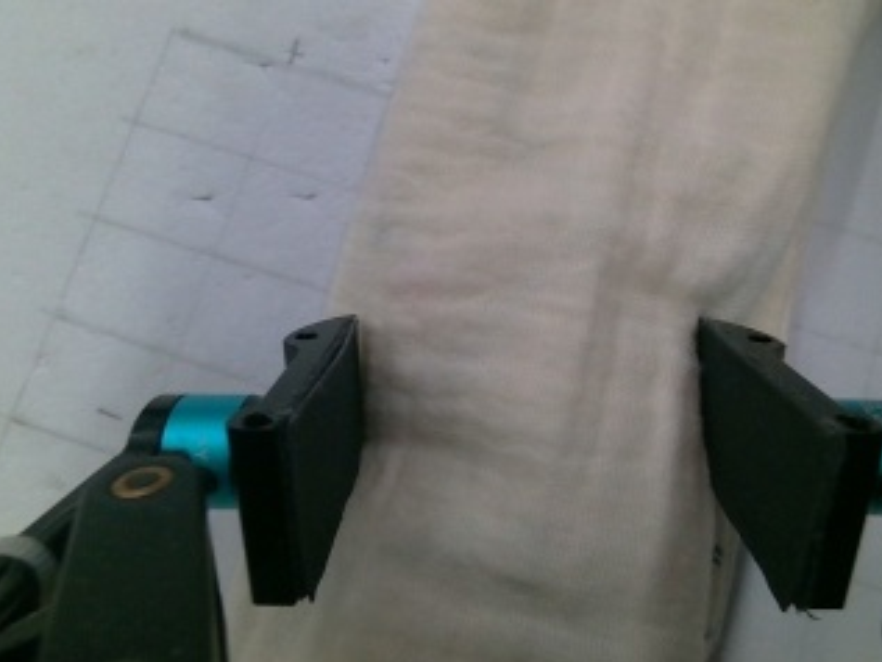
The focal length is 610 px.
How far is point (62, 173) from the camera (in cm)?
11.4
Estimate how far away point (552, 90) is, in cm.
9.6
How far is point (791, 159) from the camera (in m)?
0.092
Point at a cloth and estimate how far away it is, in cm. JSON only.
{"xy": [560, 279], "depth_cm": 8.9}
